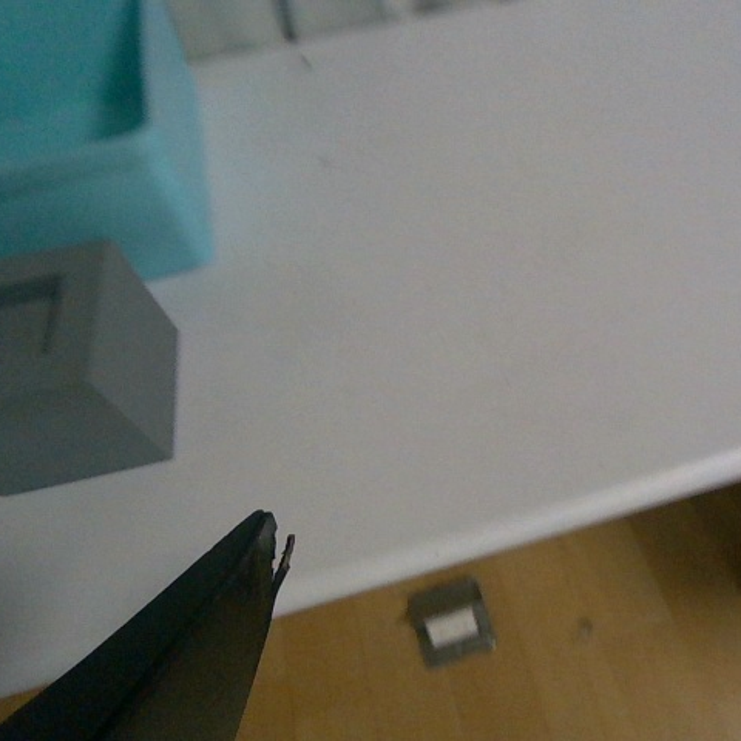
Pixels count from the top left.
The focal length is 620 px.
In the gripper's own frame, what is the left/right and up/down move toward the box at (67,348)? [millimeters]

left by 203, down by 72

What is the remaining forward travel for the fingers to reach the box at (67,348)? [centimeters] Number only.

19.9

